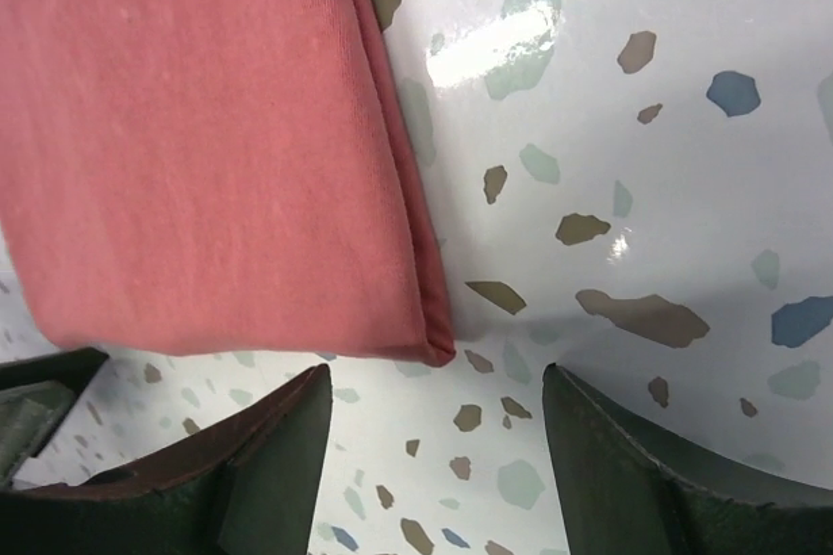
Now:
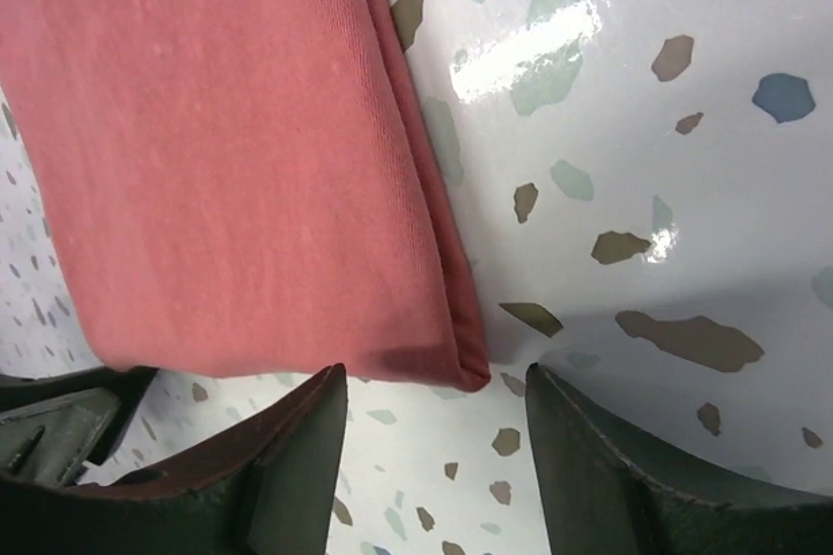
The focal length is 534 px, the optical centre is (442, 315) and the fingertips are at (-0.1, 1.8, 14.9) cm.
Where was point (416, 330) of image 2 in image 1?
[385, 307]
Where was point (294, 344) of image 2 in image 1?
[260, 319]
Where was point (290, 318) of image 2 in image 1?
[256, 293]
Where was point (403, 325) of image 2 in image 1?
[373, 301]
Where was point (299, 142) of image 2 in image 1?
[272, 117]
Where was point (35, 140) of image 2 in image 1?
out of view
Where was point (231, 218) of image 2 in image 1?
[198, 191]
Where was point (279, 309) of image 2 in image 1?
[245, 284]
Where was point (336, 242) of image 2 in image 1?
[307, 217]
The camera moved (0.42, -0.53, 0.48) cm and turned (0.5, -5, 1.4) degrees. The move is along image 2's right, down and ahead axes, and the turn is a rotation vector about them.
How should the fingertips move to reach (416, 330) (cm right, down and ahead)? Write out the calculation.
In image 1: (385, 307)
Lens distortion: small, but the shift is too small to rely on once the turn is undone
Estimated depth ≈ 14.5 cm
Right of the camera = (x − centre x) × depth / focal length = (416 − 442) × 14.5 / 534 = -0.7 cm
Down from the camera = (y − centre y) × depth / focal length = (330 − 315) × 14.5 / 534 = 0.4 cm
From the fingertips = (right, down, depth) − fingertips = (-0.7, 0.4, 14.5) − (-0.1, 1.8, 14.9) = (-0.6, -1.4, -0.4) cm
Between the fingers? maybe
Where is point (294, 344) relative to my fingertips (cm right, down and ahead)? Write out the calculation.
In image 1: (260, 319)
Lens distortion: small
Without the rotation = (260, 319) rotated by (-0.5, 5, -1.4) degrees = (311, 327)
Parallax in x = 311 − 294 = 17 px
Pixels from centre = 311 − 442 = -131 px
Depth = (focal length × move right − pixels from centre × move ahead) / parallax = (534 × 0.42 − (-131) × 0.48) / 17 = (224.28 − (-62.88)) / 17 = 287.16 / 17 = 16.9 cm
Right of the camera = (x − centre x) × depth / focal length = (294 − 442) × 16.9 / 534 = -4.7 cm
Down from the camera = (y − centre y) × depth / focal length = (344 − 315) × 16.9 / 534 = 0.9 cm
From the fingertips = (right, down, depth) − fingertips = (-4.7, 0.9, 16.9) − (-0.1, 1.8, 14.9) = (-4.6, -0.9, 2.0) cm
Between the fingers? no
